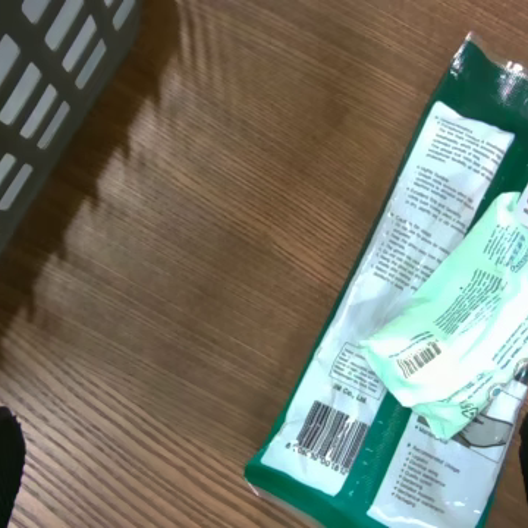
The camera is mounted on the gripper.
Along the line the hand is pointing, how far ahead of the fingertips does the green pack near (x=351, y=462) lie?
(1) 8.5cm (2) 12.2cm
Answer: 2
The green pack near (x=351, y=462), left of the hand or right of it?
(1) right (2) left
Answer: 1
